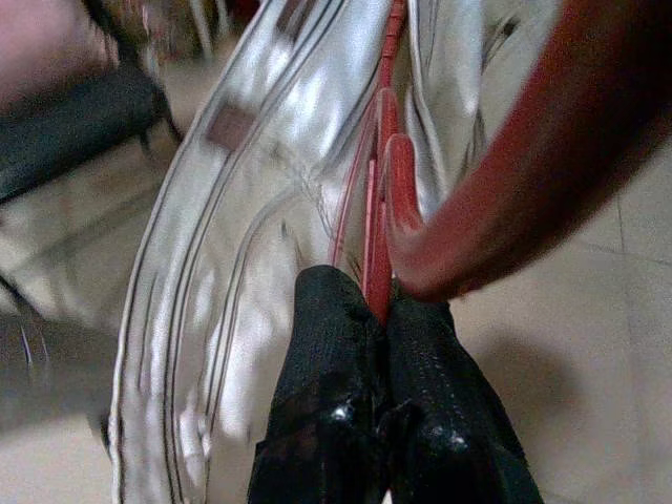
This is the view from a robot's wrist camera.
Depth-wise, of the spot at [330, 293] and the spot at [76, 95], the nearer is the spot at [330, 293].
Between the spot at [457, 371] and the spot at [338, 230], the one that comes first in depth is the spot at [457, 371].
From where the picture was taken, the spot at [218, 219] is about 6 inches away.
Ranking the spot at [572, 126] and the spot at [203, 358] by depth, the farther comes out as the spot at [203, 358].
